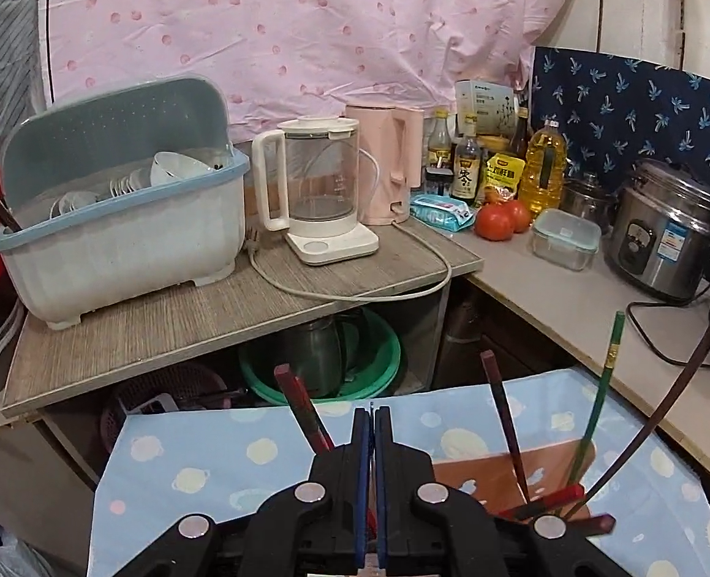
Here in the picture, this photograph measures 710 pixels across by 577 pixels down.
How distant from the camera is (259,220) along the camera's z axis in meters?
0.642

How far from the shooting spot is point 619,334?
20.6 centimetres

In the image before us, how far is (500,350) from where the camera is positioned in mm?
788

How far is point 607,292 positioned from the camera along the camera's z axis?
2.053 feet

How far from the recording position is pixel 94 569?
0.222 meters

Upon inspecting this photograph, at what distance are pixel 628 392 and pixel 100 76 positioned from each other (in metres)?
1.012

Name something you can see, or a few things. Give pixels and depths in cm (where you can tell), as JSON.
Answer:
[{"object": "dish drainer box", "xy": [120, 217], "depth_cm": 41.5}, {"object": "wood-grain shelf", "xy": [176, 328], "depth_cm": 47.0}, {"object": "glass kettle", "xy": [320, 187]}, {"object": "green chopstick", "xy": [601, 395], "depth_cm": 21.4}, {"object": "dark chopstick", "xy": [653, 419]}, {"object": "blue patterned tablecloth", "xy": [200, 475], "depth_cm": 34.7}]

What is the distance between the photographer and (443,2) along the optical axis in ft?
2.516

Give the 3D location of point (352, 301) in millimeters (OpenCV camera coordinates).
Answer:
(-3, 17, 530)

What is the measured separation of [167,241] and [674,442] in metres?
0.777

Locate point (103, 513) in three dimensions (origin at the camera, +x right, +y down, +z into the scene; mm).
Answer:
(-276, 232, 283)

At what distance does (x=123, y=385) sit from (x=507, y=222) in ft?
2.929

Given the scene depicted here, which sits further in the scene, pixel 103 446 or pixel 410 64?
pixel 410 64

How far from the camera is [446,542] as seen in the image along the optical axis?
0.196ft

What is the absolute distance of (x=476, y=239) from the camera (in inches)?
31.00

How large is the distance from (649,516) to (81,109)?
0.952 m

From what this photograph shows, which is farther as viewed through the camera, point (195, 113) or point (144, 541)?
point (195, 113)

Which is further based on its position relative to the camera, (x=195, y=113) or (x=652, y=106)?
(x=652, y=106)
